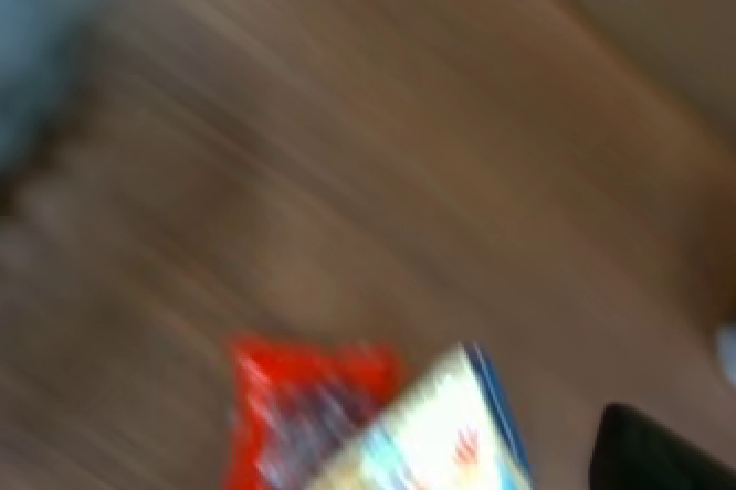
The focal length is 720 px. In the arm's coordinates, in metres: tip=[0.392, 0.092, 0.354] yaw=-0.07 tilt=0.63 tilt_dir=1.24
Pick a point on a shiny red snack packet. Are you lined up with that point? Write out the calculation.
Shiny red snack packet: at (312, 391)
Where the gripper would land if lowered straight down: (169, 330)
Error right in the picture ≈ 0.094 m
Error up in the picture ≈ -0.040 m
Picture right, in the arm's axes = (cos(yaw), sin(yaw)) = (cos(-0.07), sin(-0.07)) = (0.998, -0.070)
Picture up, in the arm's axes = (-sin(yaw), cos(yaw)) = (0.070, 0.998)
Move = error right · picture right + error up · picture up = 0.094 · (0.998, -0.070) + (-0.040) · (0.070, 0.998) = (0.091, -0.047) m
New position = tip + move = (0.392, 0.092) + (0.091, -0.047) = (0.483, 0.045) m
Distance to move = √(0.091² + (-0.047)²) = 0.102 m
Lined up (within 0.02 m)? 0.102 ≥ 0.02, so no
